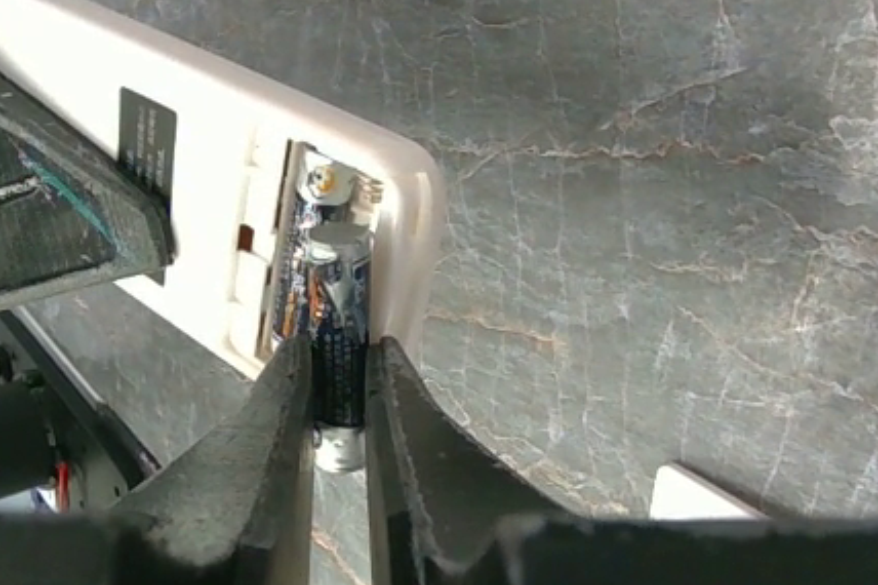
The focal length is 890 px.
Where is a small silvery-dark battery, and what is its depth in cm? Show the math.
Location: (339, 241)
Edges: (330, 471), (339, 225)
Span in the image = sqrt((339 - 330)^2 + (471 - 225)^2) = 246 px
Real span ≈ 4.0 cm
Depth = focal length * real span / span in the image = 890 * 4.0 / 246 = 14.5 cm
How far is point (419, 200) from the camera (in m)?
0.14
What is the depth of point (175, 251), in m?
0.17
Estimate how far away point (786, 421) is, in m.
0.18
